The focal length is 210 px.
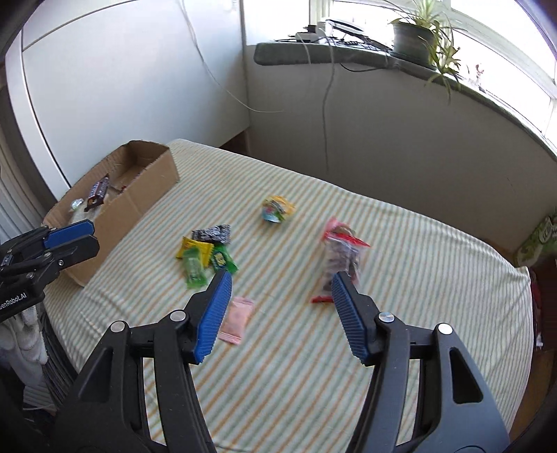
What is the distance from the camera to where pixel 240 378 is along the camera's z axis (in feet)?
0.485

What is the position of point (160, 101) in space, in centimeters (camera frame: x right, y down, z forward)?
(-28.3, -27.9, 39.2)

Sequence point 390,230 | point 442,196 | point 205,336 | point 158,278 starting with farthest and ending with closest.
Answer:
point 442,196 > point 390,230 > point 158,278 > point 205,336

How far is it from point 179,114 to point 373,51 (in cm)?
52.3

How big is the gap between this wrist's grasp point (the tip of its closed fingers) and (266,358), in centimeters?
9.4

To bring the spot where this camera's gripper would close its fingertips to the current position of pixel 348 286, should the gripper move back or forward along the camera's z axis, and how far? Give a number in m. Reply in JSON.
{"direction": "back", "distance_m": 0.032}

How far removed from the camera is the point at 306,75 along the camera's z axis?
0.498 metres

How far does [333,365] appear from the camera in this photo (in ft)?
0.506

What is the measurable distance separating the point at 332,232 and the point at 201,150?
30.2 cm

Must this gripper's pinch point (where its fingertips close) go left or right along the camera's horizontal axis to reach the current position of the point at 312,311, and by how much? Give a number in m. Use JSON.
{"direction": "right", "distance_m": 0.030}

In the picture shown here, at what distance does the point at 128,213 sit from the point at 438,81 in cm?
68.7

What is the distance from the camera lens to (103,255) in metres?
0.220

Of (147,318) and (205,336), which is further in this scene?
(147,318)

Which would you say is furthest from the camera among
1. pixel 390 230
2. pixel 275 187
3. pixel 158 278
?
pixel 275 187

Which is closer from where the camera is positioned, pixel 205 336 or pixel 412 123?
pixel 205 336

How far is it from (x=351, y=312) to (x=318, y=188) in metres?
0.239

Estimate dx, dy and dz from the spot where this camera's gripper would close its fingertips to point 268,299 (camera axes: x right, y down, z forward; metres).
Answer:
(-0.013, 0.042, 0.073)

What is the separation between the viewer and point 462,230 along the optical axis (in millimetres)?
526

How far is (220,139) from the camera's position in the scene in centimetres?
64.2

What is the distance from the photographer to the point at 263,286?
0.211 meters

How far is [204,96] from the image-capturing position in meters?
0.500

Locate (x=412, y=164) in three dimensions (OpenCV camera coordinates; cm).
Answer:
(37.4, -15.4, 51.2)

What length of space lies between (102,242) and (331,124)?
1.998 ft

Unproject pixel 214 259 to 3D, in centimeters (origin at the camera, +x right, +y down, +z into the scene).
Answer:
(-7.3, 4.4, 22.7)

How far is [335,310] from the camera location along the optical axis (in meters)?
0.190

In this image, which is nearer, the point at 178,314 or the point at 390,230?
the point at 178,314

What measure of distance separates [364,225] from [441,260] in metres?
0.117
